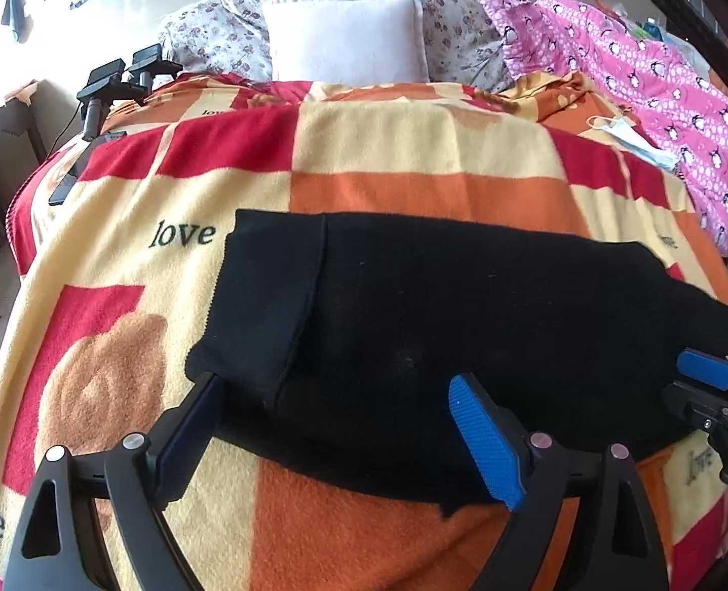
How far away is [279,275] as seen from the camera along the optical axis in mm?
136

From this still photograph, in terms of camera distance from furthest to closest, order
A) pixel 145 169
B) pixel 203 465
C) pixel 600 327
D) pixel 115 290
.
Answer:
pixel 145 169
pixel 115 290
pixel 600 327
pixel 203 465

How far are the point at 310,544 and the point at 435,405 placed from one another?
0.075 metres

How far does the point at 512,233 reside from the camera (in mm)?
161

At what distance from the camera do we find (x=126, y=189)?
19.3cm

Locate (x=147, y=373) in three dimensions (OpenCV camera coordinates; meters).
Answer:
(-0.111, 0.041, 0.130)

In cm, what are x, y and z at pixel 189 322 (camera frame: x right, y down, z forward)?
(-9.4, 1.5, 15.1)

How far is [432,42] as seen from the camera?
2.112ft

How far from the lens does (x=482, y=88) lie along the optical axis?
68.1cm

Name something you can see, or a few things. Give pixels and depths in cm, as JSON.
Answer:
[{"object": "black pants", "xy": [453, 323], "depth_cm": 13.1}, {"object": "blanket", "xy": [403, 161], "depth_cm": 22.6}]

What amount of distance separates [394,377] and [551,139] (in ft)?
0.911

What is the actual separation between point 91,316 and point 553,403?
26.4 centimetres

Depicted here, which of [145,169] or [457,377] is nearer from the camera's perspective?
[457,377]

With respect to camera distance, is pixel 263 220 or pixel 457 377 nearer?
pixel 457 377

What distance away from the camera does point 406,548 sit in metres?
0.092

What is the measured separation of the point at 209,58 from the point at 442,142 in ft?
2.605

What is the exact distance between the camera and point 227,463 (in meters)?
0.109

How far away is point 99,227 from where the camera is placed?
0.585 feet
